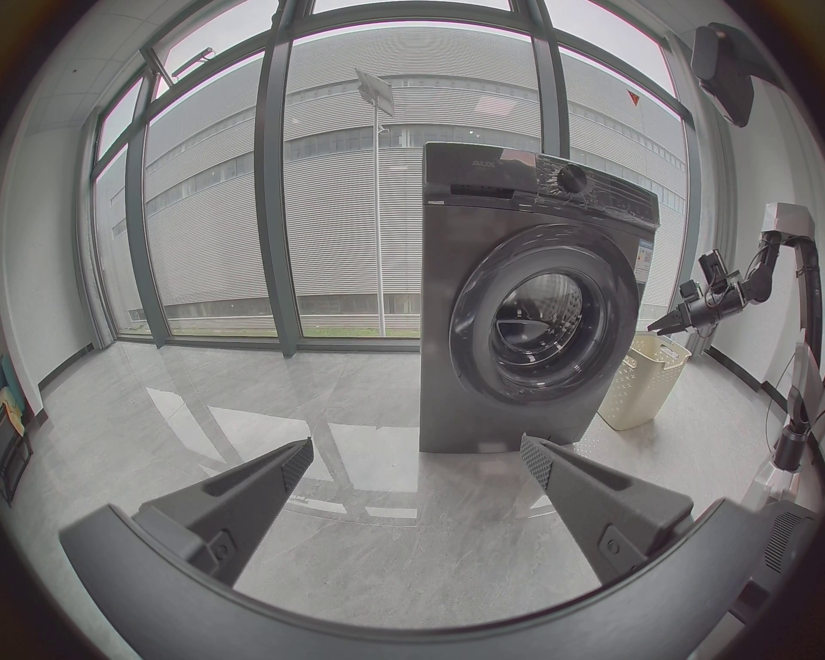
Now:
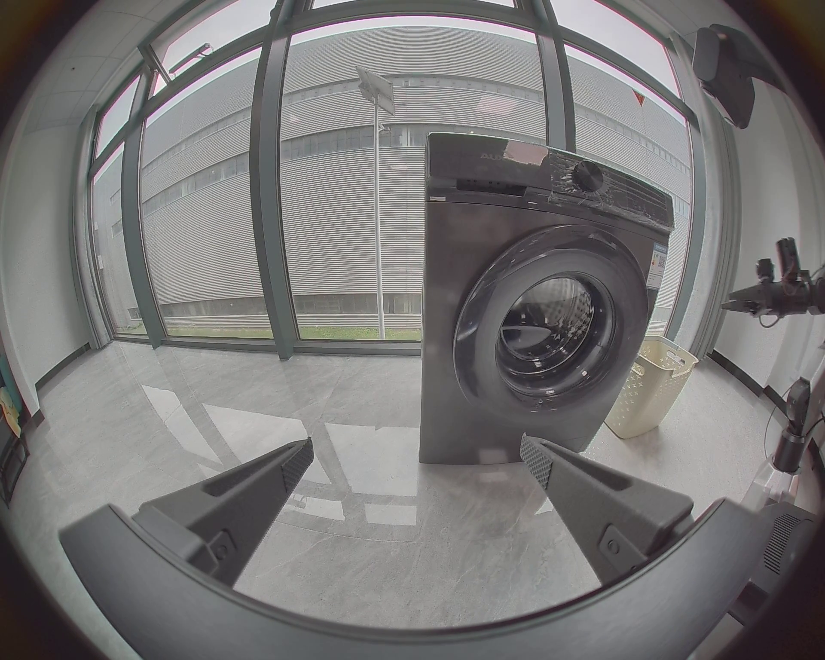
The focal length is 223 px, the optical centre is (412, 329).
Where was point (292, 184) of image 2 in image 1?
[294, 186]
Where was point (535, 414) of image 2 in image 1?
[529, 402]
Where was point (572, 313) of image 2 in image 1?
[565, 308]
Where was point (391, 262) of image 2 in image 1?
[391, 262]
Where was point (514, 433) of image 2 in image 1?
[511, 425]
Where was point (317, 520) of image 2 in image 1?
[321, 506]
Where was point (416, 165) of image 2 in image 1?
[415, 166]
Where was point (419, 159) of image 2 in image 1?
[417, 160]
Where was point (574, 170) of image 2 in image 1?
[559, 173]
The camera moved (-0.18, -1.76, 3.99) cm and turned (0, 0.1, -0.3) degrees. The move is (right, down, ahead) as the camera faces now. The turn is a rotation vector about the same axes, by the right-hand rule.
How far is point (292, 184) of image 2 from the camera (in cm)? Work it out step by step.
Match in image 1: (294, 186)
Lens distortion: too large to triangulate
Depth by eye ≈ 95.3 cm
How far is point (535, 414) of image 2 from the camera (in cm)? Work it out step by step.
Match in image 1: (529, 402)
Lens distortion: too large to triangulate
Depth by eye ≈ 52.4 cm
